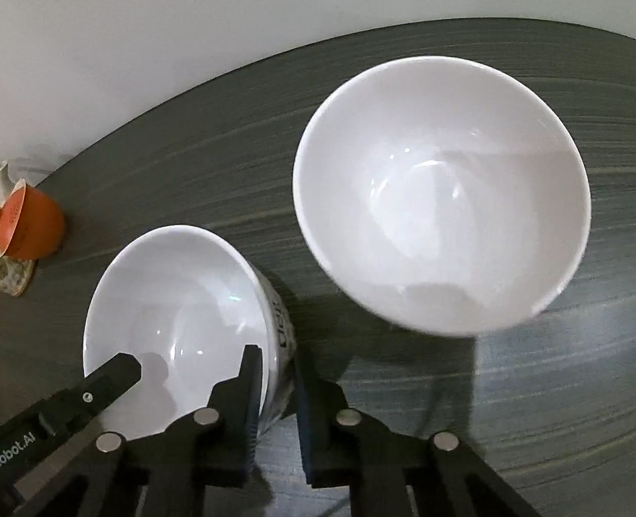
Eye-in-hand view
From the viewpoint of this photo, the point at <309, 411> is 8.0 cm away.
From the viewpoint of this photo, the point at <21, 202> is 22.2 cm away.
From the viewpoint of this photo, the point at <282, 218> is 20.5 cm away.
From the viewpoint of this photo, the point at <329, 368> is 17.3 cm away.
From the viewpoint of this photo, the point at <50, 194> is 32.4 cm away.
